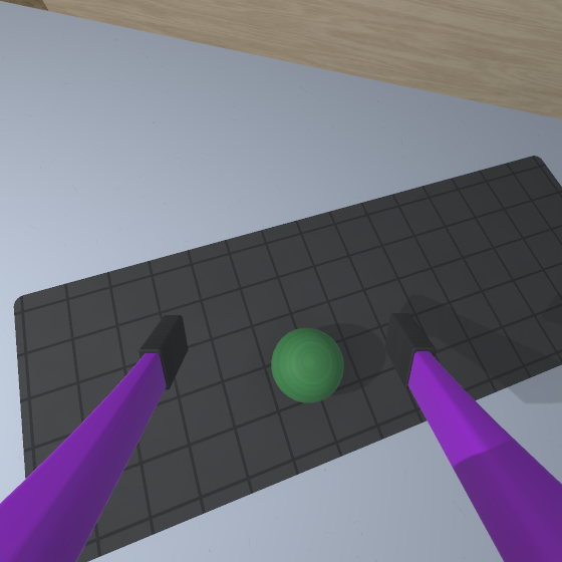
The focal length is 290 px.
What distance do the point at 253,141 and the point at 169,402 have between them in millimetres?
303

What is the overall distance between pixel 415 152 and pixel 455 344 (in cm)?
23.8

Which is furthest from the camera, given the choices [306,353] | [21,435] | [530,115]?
[530,115]

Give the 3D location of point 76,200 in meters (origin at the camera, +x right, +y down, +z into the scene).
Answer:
(-0.222, -0.088, 0.320)

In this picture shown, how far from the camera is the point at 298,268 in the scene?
0.308 meters

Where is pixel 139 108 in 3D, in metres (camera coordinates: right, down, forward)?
(-0.175, -0.214, 0.365)

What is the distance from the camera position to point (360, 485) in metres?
0.250

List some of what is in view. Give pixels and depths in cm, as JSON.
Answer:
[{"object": "ball", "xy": [307, 365], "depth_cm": 21.9}]

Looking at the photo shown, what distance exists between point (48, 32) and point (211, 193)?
13.40 inches

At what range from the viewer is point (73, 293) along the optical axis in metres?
0.286

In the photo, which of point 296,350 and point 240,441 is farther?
point 240,441

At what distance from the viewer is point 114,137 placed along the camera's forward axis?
0.349m

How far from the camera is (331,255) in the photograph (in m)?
0.315

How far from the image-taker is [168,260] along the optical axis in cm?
30.2

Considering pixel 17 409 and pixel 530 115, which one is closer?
pixel 17 409

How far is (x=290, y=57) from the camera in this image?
0.514 metres

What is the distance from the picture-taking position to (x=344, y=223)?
328mm

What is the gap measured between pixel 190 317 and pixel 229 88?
0.997 ft
